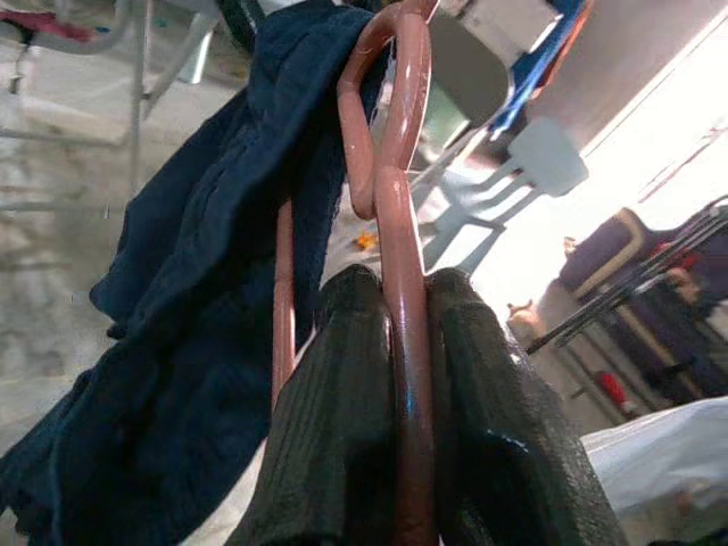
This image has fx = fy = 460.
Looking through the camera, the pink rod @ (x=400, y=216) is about nine centimetres away.
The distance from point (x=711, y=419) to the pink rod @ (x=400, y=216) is seventy-six centimetres.
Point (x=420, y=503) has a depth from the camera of six centimetres.
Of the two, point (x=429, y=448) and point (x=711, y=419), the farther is point (x=711, y=419).
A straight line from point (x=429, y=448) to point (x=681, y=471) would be eighty-two centimetres long.
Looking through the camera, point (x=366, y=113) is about thirteen centimetres away.
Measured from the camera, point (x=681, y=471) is sixty-nine centimetres away.
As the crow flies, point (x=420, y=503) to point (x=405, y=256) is four centimetres.
